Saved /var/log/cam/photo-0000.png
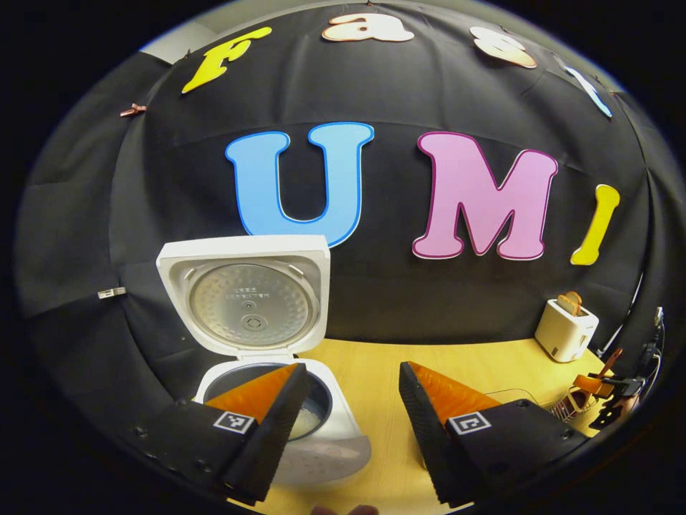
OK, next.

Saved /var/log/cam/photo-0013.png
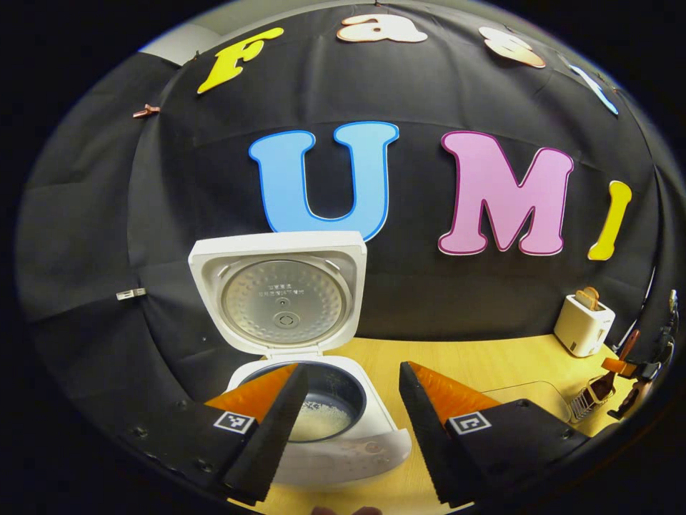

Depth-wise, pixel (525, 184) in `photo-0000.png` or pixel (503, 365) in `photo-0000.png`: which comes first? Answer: Pixel (525, 184) in `photo-0000.png`.
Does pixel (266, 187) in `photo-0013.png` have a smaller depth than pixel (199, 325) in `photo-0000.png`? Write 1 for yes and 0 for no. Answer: 0
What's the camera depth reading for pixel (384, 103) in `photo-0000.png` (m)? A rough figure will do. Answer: Around 0.36m.
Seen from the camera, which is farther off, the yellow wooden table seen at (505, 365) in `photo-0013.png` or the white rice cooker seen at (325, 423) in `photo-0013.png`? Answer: The yellow wooden table.
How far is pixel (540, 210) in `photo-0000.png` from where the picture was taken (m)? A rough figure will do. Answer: Around 0.36m.
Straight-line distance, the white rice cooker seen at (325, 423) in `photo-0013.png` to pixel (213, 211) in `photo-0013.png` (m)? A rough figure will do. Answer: Around 0.63m.
